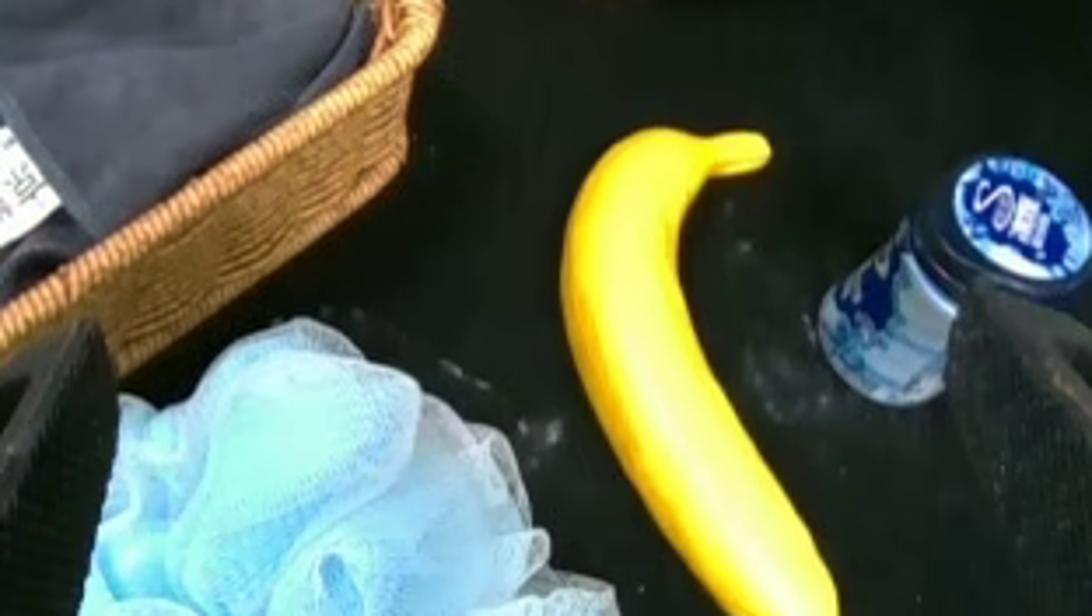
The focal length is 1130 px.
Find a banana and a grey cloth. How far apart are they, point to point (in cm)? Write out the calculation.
Banana: at (722, 509), depth ≈ 32.2 cm
Grey cloth: at (138, 15), depth ≈ 32.9 cm
Offset across the image ≈ 22.1 cm
Depth offset = 32.9 − 32.2 = 0.7 cm
Total distance = √(offset across the image² + depth offset²) = √(22.1² + 0.7²) = 22.1 cm
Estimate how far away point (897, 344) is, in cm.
34.9
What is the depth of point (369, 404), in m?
0.225
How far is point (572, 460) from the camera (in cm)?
35.0
